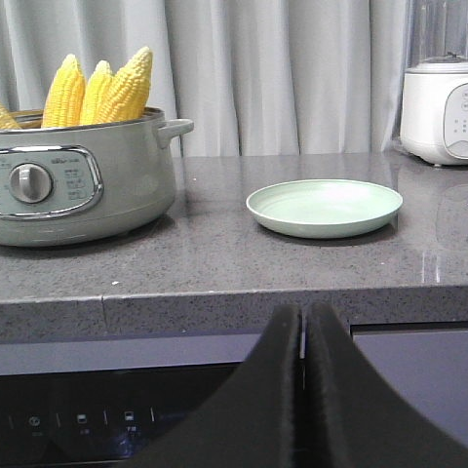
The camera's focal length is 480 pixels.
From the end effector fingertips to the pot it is 44.7 cm.
